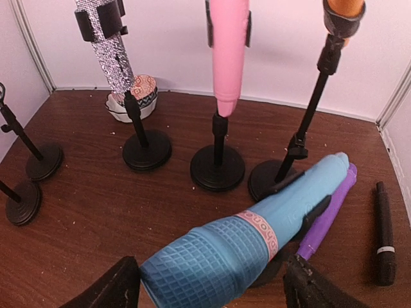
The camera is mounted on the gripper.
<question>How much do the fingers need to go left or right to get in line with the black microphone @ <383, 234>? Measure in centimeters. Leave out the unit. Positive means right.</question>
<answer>33.5</answer>
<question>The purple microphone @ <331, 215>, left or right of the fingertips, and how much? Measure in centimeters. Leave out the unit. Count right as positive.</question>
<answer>21.9</answer>
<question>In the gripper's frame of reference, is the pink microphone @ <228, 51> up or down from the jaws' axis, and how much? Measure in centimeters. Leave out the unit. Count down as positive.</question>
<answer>-9.7</answer>
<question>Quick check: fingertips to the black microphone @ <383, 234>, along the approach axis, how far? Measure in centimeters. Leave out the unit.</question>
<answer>15.5</answer>
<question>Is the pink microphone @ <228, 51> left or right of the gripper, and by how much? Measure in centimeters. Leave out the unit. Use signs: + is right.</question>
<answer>1.5</answer>
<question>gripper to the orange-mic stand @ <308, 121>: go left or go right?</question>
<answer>right</answer>
